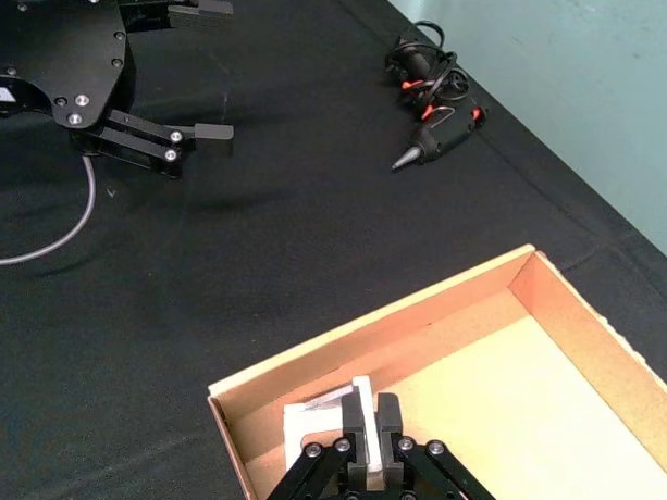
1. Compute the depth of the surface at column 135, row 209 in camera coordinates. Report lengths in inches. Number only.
11.5
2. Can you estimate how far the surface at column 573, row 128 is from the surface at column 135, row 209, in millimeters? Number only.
648
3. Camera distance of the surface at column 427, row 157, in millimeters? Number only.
347
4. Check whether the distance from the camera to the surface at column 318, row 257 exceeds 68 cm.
no
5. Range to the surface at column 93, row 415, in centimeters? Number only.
21.2
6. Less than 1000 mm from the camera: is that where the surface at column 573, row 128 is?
yes
